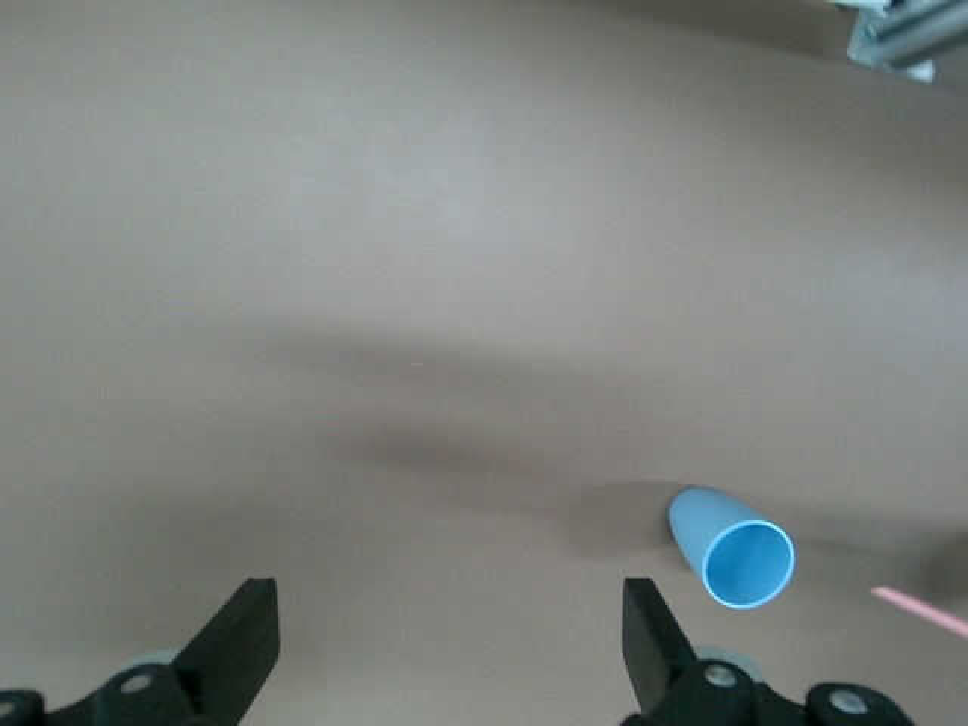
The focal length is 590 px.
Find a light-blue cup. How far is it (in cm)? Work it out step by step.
Location: (741, 555)
Endpoints: (678, 493), (778, 594)
Apparent span = √((778 - 678)² + (594 - 493)²) = 142 px
Physical span ≈ 12.2 cm
Depth = focal length × physical span / apparent span = 590 × 12.2 / 142 = 50.7 cm
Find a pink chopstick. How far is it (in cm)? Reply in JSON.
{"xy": [909, 601], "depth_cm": 61.5}
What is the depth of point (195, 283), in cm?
48.8
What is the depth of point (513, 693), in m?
0.61
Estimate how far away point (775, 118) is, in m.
0.51
